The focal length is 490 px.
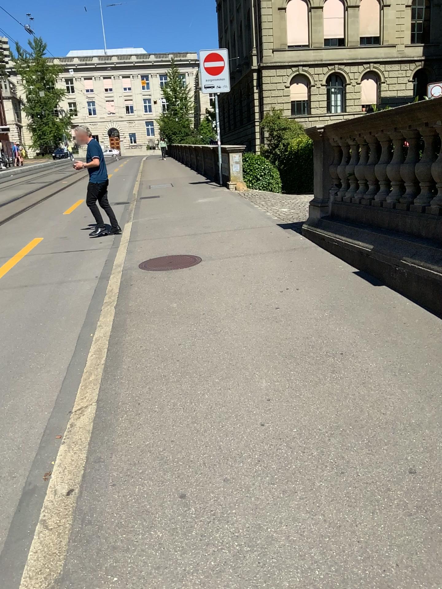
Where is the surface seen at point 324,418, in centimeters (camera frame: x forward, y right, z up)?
(239, 50, -62)

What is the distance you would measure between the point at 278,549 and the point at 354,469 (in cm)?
52

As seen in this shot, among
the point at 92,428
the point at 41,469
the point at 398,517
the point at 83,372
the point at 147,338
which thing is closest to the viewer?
the point at 398,517

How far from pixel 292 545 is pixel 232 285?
2967 mm

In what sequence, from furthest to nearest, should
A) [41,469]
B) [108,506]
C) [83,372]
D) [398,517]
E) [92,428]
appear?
[83,372], [92,428], [41,469], [108,506], [398,517]

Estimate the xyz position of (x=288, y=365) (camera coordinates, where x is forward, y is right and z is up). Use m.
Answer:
(2.96, 0.40, -0.44)

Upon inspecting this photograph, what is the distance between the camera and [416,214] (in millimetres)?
4129

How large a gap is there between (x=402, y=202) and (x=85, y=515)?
3640 millimetres

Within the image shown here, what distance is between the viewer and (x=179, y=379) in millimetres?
2904

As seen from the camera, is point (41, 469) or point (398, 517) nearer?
point (398, 517)

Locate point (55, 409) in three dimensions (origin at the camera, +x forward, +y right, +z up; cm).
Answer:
(283, -96, -67)

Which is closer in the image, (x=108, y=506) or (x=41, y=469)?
(x=108, y=506)

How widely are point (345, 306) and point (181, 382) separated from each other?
1.59 metres

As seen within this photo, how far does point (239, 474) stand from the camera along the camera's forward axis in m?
2.06

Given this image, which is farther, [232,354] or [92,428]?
[232,354]

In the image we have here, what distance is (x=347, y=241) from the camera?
4910mm

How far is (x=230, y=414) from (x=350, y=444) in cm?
62

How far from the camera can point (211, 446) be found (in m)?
2.26

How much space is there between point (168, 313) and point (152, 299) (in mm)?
405

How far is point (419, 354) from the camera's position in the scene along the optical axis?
116 inches

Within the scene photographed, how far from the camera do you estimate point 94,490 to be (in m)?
2.05

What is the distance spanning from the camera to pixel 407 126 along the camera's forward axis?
4238 millimetres

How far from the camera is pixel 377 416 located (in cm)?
237
